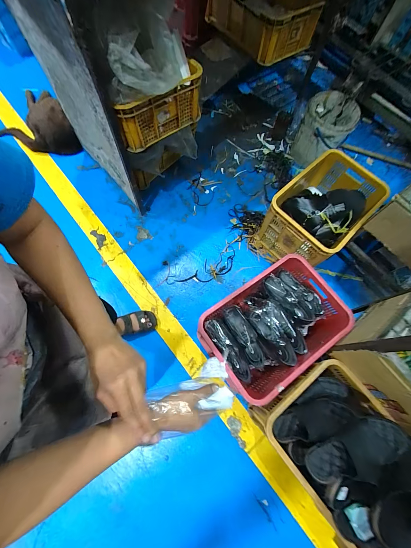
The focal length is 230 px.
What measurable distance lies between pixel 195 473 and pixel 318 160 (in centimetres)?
155.6

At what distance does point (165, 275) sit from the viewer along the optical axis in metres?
1.229

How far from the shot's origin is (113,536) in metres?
0.914

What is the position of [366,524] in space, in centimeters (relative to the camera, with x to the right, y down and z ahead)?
(41.3, 64.5, 59.9)

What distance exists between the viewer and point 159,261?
1252 mm

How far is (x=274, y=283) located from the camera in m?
0.956

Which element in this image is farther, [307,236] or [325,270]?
[325,270]

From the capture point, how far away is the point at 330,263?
1.275 metres

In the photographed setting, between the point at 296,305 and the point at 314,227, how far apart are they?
1.485ft

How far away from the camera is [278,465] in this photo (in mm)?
969

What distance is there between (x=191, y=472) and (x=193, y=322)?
0.615 m

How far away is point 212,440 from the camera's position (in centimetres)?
100.0

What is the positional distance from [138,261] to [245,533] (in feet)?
4.052

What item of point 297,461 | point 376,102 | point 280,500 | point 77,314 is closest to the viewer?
point 77,314

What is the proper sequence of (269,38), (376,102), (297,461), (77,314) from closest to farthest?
(77,314), (297,461), (269,38), (376,102)

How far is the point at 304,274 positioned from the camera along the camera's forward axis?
0.995 metres

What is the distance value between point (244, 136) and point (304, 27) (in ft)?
1.933

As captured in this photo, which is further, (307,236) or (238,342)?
(307,236)

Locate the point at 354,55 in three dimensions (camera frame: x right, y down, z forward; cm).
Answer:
(103.1, -150.9, 161.3)

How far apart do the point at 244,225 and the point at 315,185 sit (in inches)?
19.67

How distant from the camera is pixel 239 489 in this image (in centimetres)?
94.6

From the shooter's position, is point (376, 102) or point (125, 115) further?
point (376, 102)

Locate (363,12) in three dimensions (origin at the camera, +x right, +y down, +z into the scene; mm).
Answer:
(1048, -1738, 1547)
